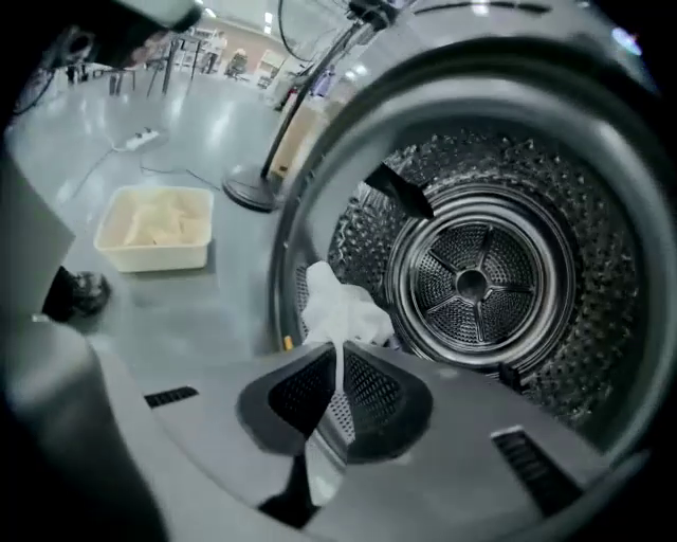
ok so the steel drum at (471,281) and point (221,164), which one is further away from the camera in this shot It's point (221,164).
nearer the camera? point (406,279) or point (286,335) I'd say point (286,335).
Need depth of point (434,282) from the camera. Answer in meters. Close to 0.503 meters.
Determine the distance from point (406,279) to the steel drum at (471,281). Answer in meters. Around 0.217 meters, point to point.
